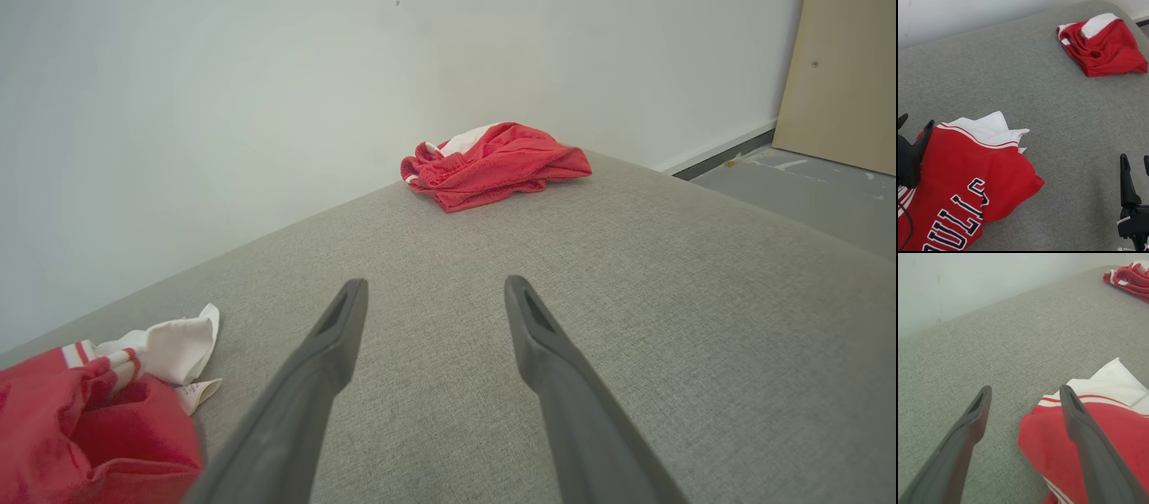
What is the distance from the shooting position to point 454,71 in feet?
1.885

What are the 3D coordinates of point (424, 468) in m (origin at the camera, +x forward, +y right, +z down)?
(0.157, -0.011, 0.089)

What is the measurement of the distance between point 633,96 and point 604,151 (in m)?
0.120

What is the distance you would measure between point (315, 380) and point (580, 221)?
24.8 centimetres

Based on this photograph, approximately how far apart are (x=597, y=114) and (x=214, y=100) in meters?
0.682

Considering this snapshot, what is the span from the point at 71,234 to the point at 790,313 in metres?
0.838

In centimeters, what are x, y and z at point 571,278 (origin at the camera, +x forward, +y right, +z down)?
(22.4, 8.1, 0.0)

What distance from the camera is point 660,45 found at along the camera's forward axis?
662mm

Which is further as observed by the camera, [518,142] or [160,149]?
[160,149]

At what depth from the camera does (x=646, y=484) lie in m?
0.053

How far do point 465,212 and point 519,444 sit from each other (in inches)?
8.57

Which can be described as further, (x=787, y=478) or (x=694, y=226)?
(x=694, y=226)

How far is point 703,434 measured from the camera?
140 mm

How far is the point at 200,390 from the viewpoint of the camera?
0.212 meters

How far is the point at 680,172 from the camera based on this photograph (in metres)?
0.819

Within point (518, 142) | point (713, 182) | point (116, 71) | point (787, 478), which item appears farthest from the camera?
point (713, 182)

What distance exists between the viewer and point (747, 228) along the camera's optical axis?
0.232 metres

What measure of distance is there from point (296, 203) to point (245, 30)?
0.253m

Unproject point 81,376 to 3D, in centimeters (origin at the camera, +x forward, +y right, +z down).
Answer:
(14.9, -17.0, 4.6)

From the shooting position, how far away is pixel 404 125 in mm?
589

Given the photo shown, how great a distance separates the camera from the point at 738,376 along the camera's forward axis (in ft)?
0.511

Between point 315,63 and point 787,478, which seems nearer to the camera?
point 787,478

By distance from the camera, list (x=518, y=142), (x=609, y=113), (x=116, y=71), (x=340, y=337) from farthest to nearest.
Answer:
1. (x=609, y=113)
2. (x=116, y=71)
3. (x=518, y=142)
4. (x=340, y=337)
